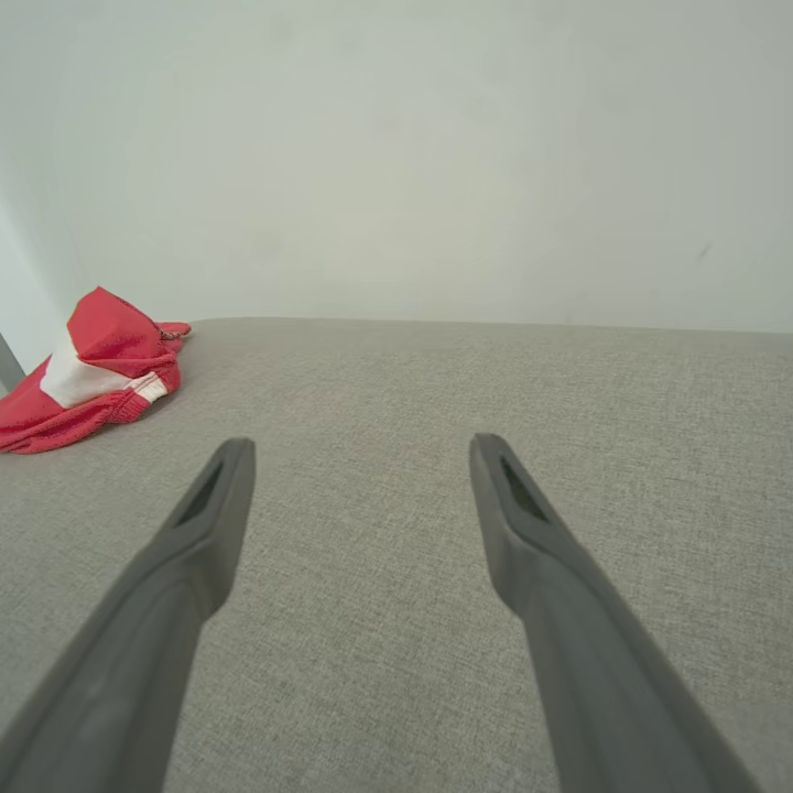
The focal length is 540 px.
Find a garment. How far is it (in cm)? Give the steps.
Position in the image: (106, 372)
Edge pixels: (34, 452), (150, 319)
Apparent span = √((150 − 34)² + (452 − 319)²) = 176 px
True span ≈ 12.9 cm
Depth = focal length × true span ÷ apparent span = 540 × 12.9 ÷ 176 = 39.6 cm
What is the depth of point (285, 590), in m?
0.222
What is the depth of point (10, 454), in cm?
40.2
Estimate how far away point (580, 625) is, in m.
0.069
